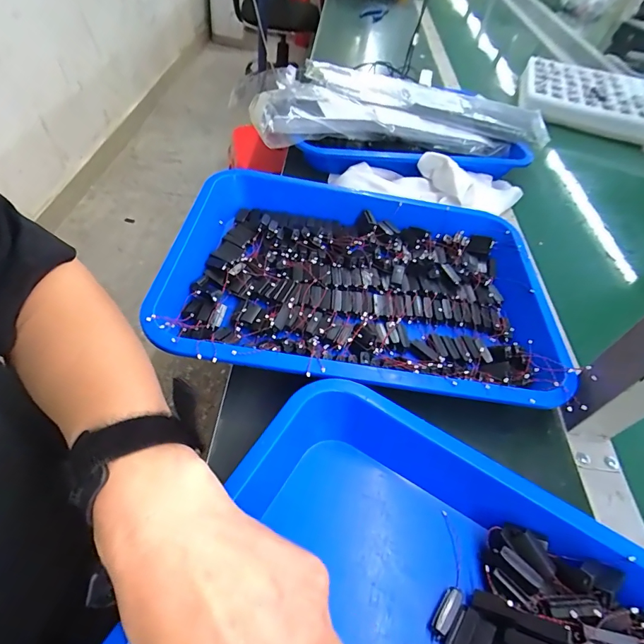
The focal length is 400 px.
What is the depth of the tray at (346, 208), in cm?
40.6
